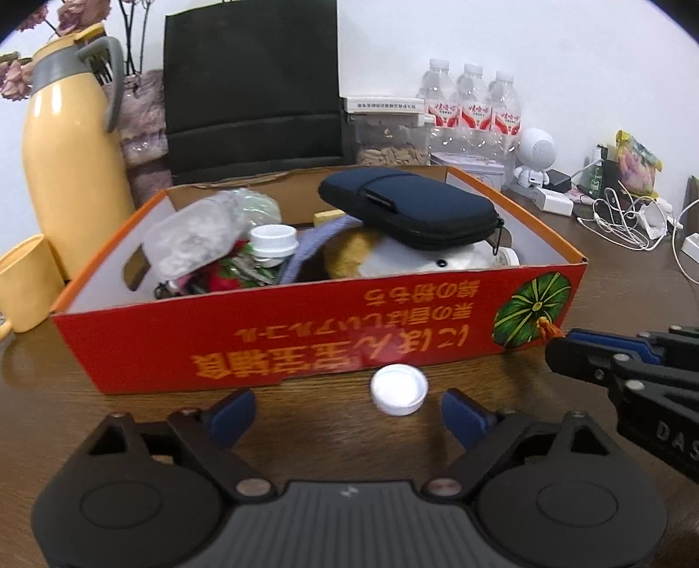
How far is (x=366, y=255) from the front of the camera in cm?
20.6

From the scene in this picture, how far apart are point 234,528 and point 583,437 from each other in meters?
0.095

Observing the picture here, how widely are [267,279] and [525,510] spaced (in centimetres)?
22.8

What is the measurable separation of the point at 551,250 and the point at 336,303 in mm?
159

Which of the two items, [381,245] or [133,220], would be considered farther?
[133,220]

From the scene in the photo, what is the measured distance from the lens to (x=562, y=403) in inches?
6.52

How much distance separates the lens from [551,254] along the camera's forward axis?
193 mm

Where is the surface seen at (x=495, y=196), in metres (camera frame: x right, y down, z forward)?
(0.130, -0.107, 0.256)

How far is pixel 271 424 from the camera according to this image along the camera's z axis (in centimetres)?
16.2

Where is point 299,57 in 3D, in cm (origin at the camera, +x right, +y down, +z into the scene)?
(-6.5, -33.2, 31.6)

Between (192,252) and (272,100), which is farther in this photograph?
(272,100)

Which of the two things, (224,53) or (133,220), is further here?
(224,53)

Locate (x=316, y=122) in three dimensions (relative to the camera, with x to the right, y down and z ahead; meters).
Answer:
(-0.045, -0.256, 0.374)

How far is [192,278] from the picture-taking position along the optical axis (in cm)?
22.5

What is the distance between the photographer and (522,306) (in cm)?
17.2

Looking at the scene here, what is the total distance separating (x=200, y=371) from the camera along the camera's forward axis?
164mm

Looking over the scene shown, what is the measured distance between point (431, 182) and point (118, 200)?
1.171 ft

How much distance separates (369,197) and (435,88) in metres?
0.390

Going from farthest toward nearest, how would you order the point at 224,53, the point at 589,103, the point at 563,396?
the point at 589,103
the point at 224,53
the point at 563,396

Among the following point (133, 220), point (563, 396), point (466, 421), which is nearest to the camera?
point (466, 421)

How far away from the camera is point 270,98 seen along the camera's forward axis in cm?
35.1

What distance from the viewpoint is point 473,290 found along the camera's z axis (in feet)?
0.515

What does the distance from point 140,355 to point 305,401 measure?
0.317 ft
